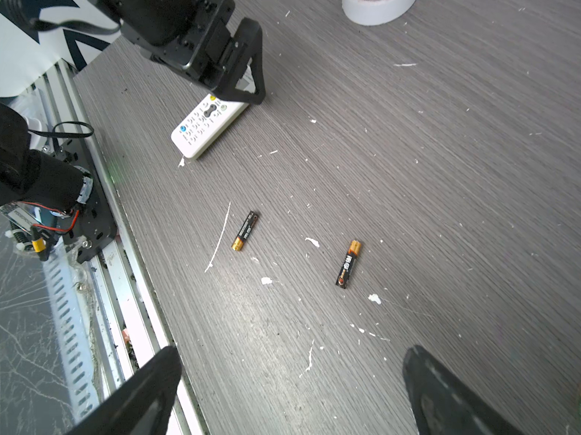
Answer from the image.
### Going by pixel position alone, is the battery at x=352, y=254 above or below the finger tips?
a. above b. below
a

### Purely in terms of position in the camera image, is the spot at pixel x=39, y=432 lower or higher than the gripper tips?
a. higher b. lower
b

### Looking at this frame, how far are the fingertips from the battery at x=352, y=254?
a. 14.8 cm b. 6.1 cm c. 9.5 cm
a

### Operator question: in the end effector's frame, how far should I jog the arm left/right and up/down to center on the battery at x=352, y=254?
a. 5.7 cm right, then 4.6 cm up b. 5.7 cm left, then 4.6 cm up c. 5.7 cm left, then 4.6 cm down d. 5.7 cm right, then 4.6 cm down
d

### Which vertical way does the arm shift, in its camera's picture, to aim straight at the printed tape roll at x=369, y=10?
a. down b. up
b

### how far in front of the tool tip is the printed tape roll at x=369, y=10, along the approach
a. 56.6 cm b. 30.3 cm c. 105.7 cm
b

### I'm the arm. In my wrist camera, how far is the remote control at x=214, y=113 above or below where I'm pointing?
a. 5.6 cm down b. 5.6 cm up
b

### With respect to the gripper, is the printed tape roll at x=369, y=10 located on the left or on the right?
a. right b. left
a

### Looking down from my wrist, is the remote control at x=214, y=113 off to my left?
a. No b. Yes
b

